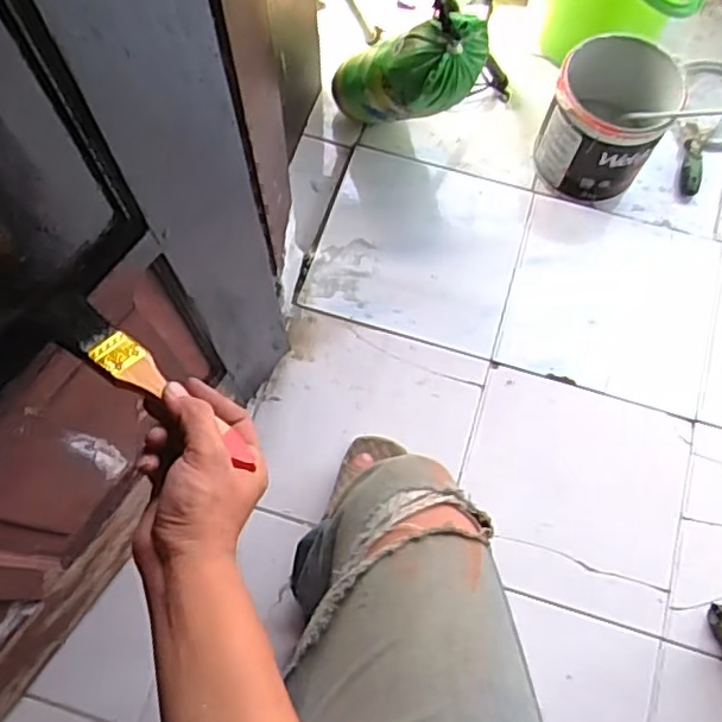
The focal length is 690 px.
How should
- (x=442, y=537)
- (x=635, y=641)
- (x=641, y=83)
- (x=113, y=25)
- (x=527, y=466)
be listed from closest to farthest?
(x=113, y=25) < (x=442, y=537) < (x=635, y=641) < (x=527, y=466) < (x=641, y=83)

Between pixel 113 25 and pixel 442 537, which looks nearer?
pixel 113 25

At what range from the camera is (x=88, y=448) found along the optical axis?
63.1cm

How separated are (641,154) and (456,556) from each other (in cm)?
89.2

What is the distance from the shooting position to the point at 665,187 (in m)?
1.20

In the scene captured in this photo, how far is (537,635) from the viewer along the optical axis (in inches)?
35.09

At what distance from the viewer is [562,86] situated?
106.1 centimetres

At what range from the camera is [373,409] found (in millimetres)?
992

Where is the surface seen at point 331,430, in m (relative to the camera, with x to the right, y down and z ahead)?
(-0.041, 0.097, 0.966)

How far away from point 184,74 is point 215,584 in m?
0.31

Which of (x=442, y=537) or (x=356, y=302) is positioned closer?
(x=442, y=537)

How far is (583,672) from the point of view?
876 mm

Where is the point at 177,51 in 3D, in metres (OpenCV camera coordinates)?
(-0.111, -0.187, 0.420)

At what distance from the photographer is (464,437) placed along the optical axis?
3.228 feet

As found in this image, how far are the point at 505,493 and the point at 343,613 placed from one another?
578 mm

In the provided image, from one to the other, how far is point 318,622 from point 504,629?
116 mm

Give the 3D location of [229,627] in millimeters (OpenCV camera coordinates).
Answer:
(-67, 137, 356)

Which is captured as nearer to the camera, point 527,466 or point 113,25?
point 113,25

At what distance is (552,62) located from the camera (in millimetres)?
1302

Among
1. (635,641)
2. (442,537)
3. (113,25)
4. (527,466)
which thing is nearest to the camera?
(113,25)

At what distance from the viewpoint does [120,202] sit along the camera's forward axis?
0.47 metres

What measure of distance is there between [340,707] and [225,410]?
0.19m

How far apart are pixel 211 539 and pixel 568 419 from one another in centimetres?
71.8
